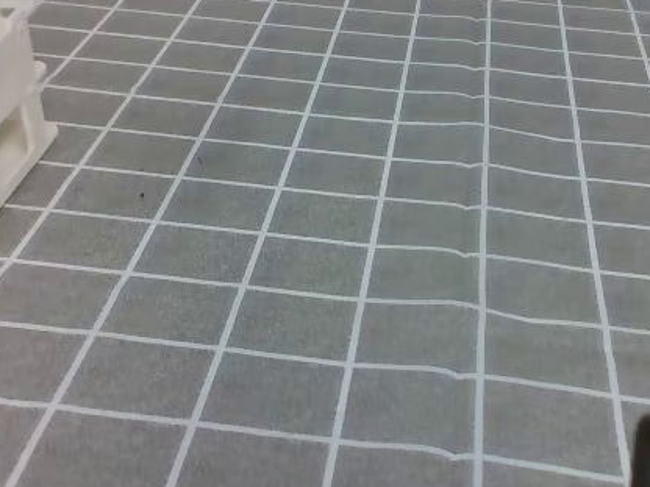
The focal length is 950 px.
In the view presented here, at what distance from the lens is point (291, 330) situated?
13.84 inches

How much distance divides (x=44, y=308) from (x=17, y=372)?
0.118 feet

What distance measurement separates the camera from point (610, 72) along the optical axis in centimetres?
55.8

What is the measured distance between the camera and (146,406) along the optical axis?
316 mm

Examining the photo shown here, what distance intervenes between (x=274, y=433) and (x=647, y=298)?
0.164m

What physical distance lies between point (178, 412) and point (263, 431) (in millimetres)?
30

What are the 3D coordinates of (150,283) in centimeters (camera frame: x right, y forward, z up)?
(-6.8, 37.3, -1.6)

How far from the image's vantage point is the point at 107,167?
1.463ft

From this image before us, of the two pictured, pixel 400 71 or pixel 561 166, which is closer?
pixel 561 166

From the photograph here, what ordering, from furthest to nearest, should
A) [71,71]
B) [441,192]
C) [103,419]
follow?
[71,71], [441,192], [103,419]

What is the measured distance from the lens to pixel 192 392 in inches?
12.69

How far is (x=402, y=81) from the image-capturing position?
53.6 centimetres

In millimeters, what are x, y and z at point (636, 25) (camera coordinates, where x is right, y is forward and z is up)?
(201, 620, 140)

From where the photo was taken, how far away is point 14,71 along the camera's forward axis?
0.414 m

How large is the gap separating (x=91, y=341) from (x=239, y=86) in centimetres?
22.0

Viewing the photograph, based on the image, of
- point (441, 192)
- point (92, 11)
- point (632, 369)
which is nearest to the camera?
point (632, 369)

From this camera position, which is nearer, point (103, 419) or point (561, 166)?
point (103, 419)

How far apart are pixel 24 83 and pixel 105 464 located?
0.655ft

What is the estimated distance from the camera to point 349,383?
328 millimetres

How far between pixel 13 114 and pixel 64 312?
0.117 metres

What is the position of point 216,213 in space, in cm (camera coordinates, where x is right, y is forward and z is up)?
(-4.7, 41.6, 1.3)

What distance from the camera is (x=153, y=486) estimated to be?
28.8cm

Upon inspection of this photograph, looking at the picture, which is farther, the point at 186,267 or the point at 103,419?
the point at 186,267
